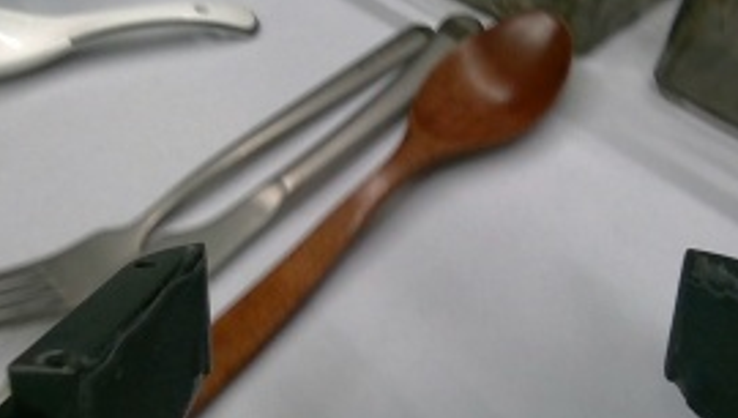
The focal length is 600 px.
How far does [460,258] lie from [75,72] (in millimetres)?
170

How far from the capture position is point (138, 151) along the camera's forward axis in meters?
0.20

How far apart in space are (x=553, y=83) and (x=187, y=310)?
0.14 metres

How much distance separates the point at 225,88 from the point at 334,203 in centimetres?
7.2

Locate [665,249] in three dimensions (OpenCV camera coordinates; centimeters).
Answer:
(7.9, 1.1, 15.6)

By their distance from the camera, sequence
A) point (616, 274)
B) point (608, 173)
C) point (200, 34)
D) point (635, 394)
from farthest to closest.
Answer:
point (200, 34), point (608, 173), point (616, 274), point (635, 394)

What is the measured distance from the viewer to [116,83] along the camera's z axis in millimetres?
225

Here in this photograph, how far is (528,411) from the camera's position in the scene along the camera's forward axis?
0.13 m

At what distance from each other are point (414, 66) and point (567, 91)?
0.05 meters

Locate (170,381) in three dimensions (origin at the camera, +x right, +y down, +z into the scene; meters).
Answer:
(-0.026, 0.023, 0.077)

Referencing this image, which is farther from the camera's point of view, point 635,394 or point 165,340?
point 635,394

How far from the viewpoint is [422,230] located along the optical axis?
16.8 centimetres

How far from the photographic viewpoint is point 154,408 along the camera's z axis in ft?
0.24

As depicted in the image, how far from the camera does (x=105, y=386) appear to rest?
0.06 m

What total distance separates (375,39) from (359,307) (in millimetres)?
119

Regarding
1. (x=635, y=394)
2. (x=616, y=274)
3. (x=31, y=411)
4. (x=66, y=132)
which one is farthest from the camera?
(x=66, y=132)

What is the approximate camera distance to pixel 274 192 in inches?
6.91

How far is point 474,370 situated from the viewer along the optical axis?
0.14 meters

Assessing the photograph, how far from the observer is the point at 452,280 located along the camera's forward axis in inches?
6.14

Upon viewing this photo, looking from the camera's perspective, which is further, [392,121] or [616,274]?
[392,121]

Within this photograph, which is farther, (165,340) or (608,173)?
(608,173)

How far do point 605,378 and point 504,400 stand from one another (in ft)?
0.08

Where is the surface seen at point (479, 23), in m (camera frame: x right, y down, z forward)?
(0.041, -0.069, 0.222)
